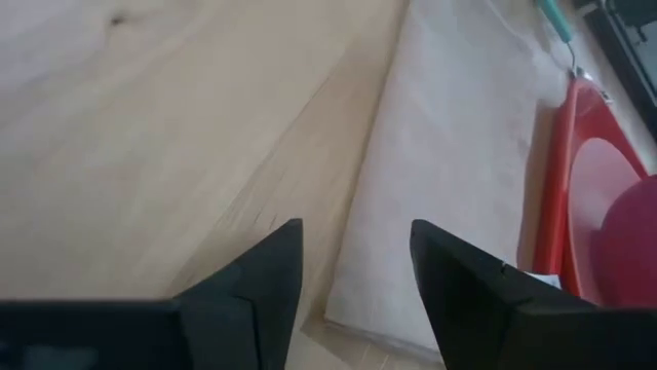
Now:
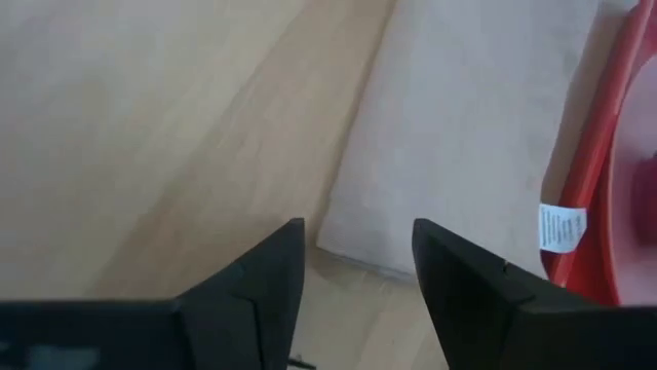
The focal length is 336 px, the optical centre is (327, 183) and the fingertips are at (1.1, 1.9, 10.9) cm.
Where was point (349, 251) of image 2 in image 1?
[354, 321]
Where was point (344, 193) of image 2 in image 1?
[348, 261]
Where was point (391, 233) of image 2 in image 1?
[394, 302]
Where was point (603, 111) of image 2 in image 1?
[555, 188]
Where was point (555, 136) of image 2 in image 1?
[521, 212]
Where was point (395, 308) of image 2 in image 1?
out of view
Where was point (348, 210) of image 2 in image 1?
[352, 281]
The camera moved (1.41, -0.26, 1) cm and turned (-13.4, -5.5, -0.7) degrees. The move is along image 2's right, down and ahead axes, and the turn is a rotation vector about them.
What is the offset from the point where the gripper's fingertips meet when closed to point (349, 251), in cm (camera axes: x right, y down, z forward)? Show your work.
Same point in image 1: (354, 321)
Lens distortion: small
Corrected for the turn = (354, 321) rotated by (13.4, 5.5, 0.7) degrees = (383, 237)
Shift in x = 383 - 349 = 34 px
Pixels from centre = 383 - 327 = 56 px
Depth = (focal length × move right - pixels from centre × move ahead) / shift = (336 × 1.41 - 56 × 1) / 34 = (473.76 - 56) / 34 = 417.76 / 34 = 12.3 cm
Right of the camera = (x - centre x) × depth / focal length = (349 - 327) × 12.3 / 336 = 0.8 cm
Down from the camera = (y - centre y) × depth / focal length = (251 - 183) × 12.3 / 336 = 2.5 cm
From the fingertips = (right, down, depth) - fingertips = (0.8, 2.5, 12.3) - (1.1, 1.9, 10.9) = (-0.3, 0.6, 1.4) cm
If I closed now, would that point be between the fingertips? maybe
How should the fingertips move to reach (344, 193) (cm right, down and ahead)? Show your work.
Same point in image 1: (348, 261)
Lens distortion: small
Corrected for the turn = (348, 261) rotated by (13.4, 5.5, 0.7) degrees = (379, 182)
Shift in x = 379 - 344 = 35 px
Pixels from centre = 379 - 327 = 52 px
Depth = (focal length × move right - pixels from centre × move ahead) / shift = (336 × 1.41 - 52 × 1) / 35 = (473.76 - 52) / 35 = 421.76 / 35 = 12.1 cm
Right of the camera = (x - centre x) × depth / focal length = (344 - 327) × 12.1 / 336 = 0.6 cm
Down from the camera = (y - centre y) × depth / focal length = (193 - 183) × 12.1 / 336 = 0.4 cm
From the fingertips = (right, down, depth) - fingertips = (0.6, 0.4, 12.1) - (1.1, 1.9, 10.9) = (-0.5, -1.5, 1.2) cm
If I closed now, would that point be between the fingertips? no
